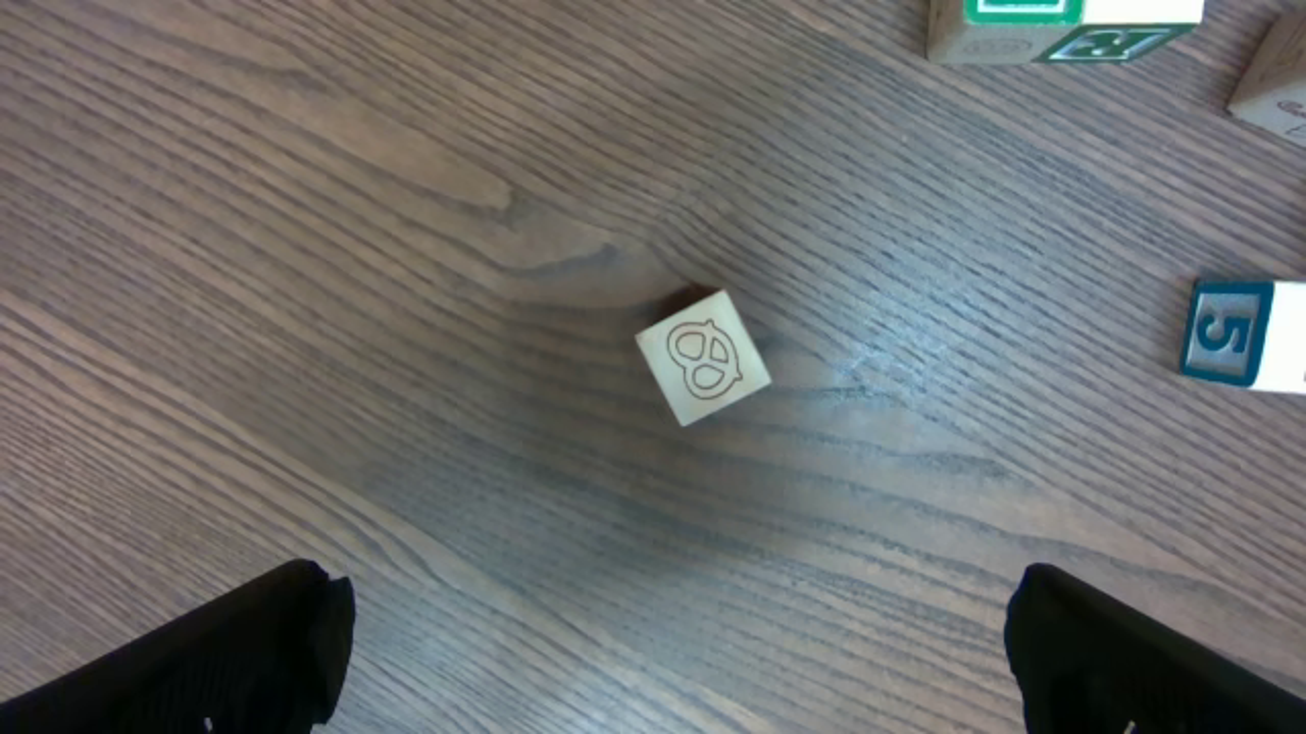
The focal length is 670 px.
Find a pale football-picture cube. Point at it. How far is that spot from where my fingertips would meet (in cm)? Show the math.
Where the fingertips would meet: at (648, 603), depth ≈ 9.5 cm
Pale football-picture cube: at (700, 353), depth ≈ 19.0 cm
Forward = object depth - fingertip depth = 19.0 - 9.5 = 9.5 cm
Right of the fingertips ≈ 1.4 cm
Down from the fingertips ≈ -3.8 cm
Total distance = sqrt(forward^2 + right^2 + down^2) = sqrt(9.5^2 + 1.4^2 + (-3.8)^2) = 10.3 cm
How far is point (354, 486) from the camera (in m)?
0.237
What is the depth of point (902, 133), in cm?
20.8
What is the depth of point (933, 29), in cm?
19.9
